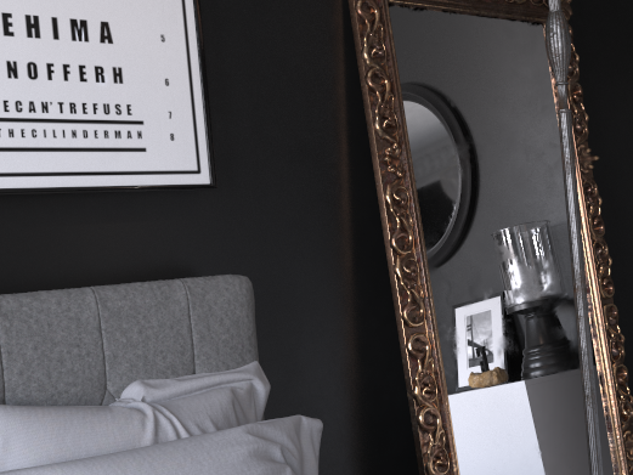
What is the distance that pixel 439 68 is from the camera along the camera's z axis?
3.30 m

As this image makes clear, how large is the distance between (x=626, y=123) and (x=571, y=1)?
50 cm

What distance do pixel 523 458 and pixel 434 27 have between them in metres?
1.35

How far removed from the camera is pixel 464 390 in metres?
3.14

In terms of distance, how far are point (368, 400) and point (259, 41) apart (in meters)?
1.05

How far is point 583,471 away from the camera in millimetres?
3402

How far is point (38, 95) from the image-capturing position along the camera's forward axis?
2491 mm

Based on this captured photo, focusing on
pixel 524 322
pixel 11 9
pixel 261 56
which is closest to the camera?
pixel 11 9

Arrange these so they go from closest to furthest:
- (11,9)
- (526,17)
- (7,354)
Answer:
1. (7,354)
2. (11,9)
3. (526,17)

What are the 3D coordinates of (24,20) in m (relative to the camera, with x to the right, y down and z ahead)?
(-0.65, -0.49, 2.49)

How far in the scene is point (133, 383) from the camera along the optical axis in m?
2.43

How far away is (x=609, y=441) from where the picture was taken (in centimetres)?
351

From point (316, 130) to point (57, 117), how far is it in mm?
795

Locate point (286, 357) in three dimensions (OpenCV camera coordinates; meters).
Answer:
(-0.08, 0.33, 2.92)

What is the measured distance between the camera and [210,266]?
2.79 m

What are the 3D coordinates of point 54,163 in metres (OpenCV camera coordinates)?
(-0.60, -0.17, 2.50)

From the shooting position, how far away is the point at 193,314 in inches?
101

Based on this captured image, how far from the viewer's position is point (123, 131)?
8.58 feet

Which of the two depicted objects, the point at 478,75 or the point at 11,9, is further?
the point at 478,75

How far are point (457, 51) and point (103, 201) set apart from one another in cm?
130

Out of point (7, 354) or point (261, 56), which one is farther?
point (261, 56)

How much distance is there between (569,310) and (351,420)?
0.90 m

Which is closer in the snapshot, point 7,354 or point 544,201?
point 7,354
